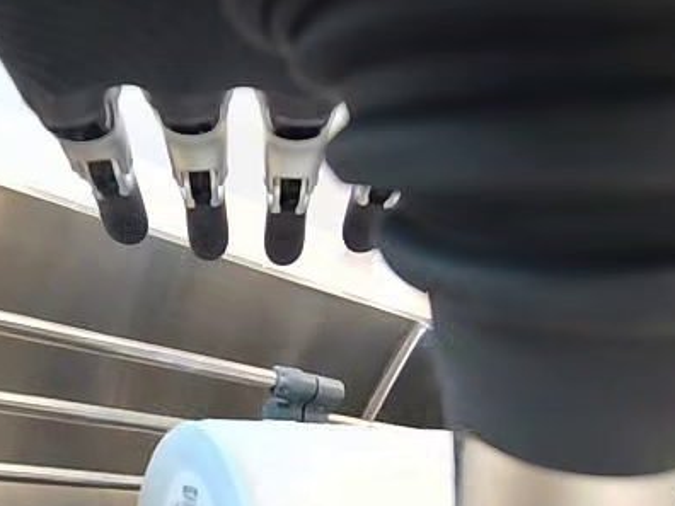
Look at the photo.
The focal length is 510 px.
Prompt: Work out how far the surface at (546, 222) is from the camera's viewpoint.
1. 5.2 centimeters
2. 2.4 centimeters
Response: 1

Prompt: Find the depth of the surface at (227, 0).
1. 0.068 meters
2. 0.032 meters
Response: 1

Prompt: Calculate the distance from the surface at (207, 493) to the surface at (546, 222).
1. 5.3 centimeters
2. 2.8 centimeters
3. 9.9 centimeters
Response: 3

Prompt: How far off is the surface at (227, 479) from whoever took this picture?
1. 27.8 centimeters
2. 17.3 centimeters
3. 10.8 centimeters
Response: 3

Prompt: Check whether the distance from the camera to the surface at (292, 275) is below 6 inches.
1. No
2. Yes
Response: 1

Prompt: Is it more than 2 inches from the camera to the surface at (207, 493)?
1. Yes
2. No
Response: 1

